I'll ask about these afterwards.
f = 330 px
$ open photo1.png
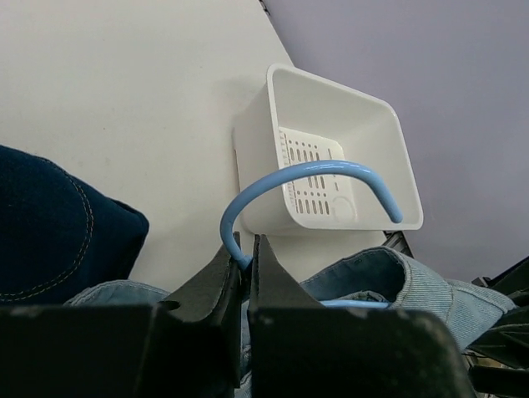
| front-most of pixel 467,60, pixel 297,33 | pixel 467,60 |
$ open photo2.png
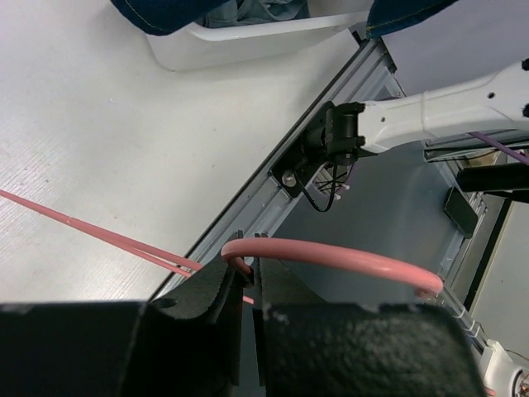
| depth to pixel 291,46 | 50.3 centimeters |
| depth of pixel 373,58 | 69.5 centimeters |
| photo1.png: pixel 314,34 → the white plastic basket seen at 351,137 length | 28.8 centimeters |
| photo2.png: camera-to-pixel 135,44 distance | 44.9 centimeters |
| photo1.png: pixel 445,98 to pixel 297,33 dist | 41.4 centimeters |
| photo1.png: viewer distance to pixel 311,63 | 87.5 centimeters |
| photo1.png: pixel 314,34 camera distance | 83.7 centimeters |
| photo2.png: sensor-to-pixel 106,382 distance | 2.9 centimeters |
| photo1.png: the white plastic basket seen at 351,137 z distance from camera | 78.5 centimeters |
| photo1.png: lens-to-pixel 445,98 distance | 68.3 centimeters |
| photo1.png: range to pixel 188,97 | 62.5 centimeters |
